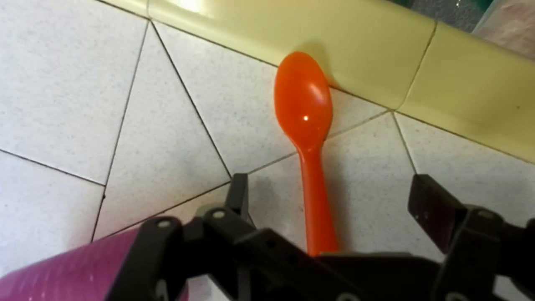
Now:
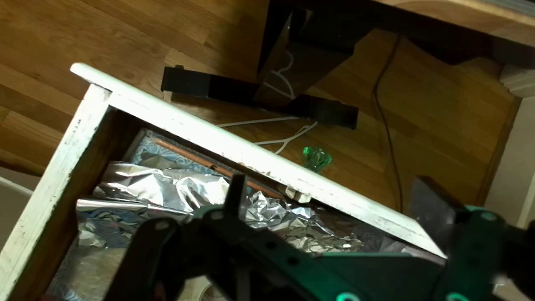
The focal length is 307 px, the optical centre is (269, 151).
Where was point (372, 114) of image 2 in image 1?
out of view
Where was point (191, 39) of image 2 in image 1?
out of view
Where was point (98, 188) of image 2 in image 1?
out of view
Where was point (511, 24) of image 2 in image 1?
out of view
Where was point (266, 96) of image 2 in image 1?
out of view
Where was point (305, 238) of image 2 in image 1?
out of view
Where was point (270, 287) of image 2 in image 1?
on the gripper
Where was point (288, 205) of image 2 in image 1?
out of view
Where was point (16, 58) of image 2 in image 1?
out of view
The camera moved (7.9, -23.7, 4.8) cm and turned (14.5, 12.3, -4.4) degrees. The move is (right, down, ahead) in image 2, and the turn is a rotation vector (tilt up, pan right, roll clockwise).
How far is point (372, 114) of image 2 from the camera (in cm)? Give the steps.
Match in image 1: out of view, so can't triangulate
Depth by eye ≈ 113.0 cm
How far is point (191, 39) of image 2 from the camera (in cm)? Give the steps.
Match in image 1: out of view, so can't triangulate
Depth by eye ≈ 104.1 cm
